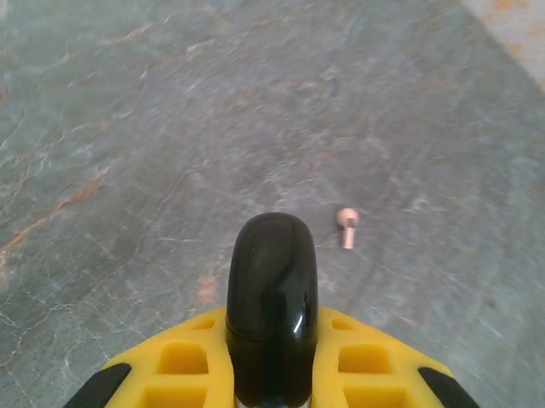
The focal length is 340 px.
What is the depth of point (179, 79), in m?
0.275
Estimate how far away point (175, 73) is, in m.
0.277
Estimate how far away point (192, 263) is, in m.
0.216
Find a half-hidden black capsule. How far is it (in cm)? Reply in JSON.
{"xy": [271, 337], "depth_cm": 6.4}
